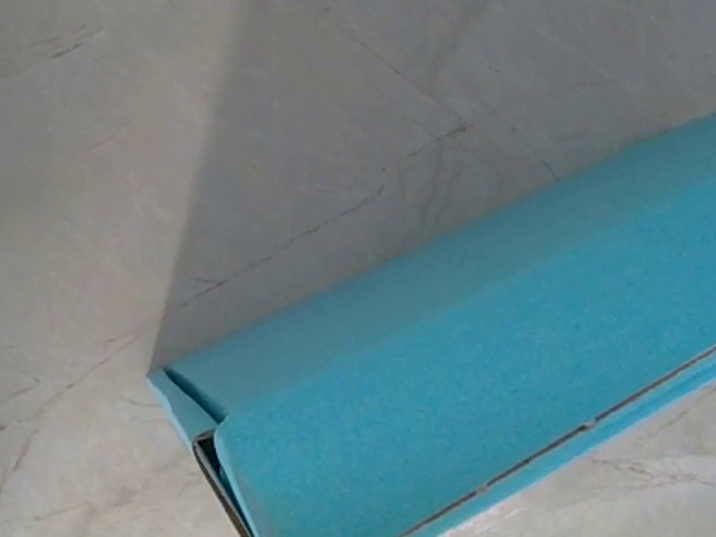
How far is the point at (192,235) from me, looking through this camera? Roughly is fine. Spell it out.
twenty-two centimetres
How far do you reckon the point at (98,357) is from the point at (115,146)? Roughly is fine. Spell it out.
six centimetres
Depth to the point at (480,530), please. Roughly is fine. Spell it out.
twenty-five centimetres
